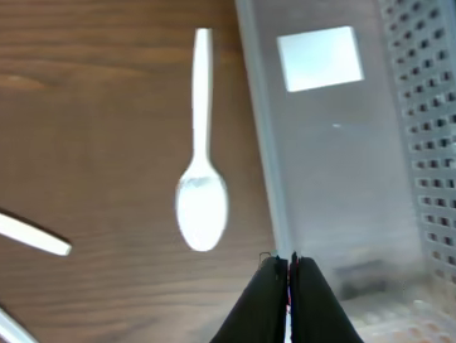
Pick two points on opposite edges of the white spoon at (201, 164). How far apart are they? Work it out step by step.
Actual span ≈ 16.8 cm
Opposite edges: (201, 29), (201, 250)
Apparent span = 250 − 29 = 221 px
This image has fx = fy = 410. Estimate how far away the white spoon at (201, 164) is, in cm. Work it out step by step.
Depth = focal length × actual span / apparent span = 410 × 16.8 / 221 = 31.2 cm
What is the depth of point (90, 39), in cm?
31.2
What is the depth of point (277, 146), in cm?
31.4
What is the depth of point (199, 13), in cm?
32.1
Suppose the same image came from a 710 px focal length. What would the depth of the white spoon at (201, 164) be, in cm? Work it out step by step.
Depth = focal length × actual span / apparent span = 710 × 16.8 / 221 = 54.0 cm
